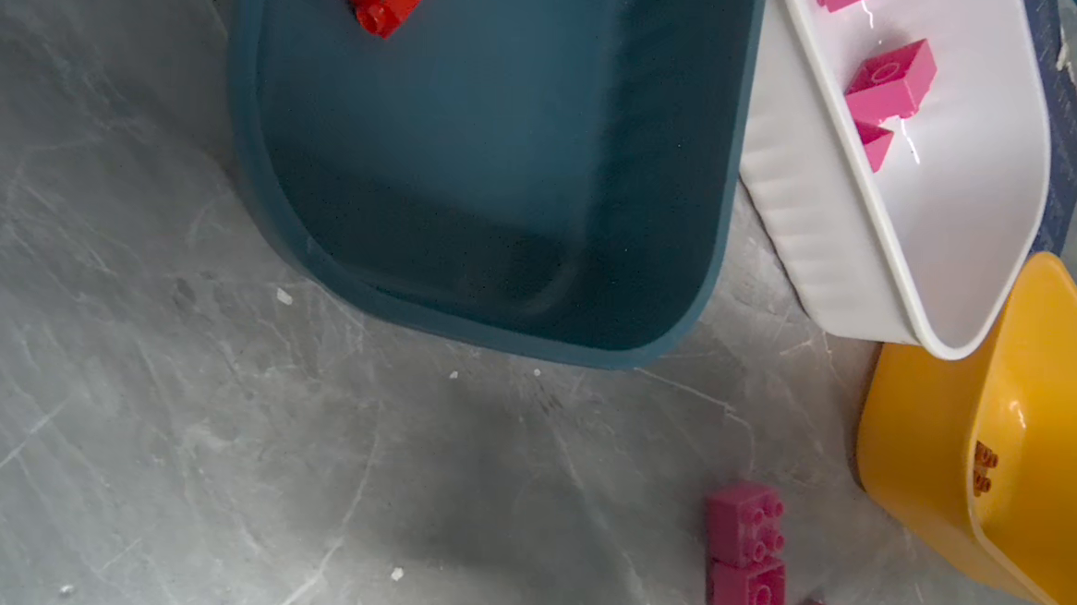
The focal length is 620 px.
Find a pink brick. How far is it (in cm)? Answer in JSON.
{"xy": [746, 591], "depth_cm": 30.1}
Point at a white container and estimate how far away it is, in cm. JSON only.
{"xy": [974, 140], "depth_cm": 35.7}
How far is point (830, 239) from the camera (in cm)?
28.9
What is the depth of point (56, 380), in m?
0.175
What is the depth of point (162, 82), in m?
0.184
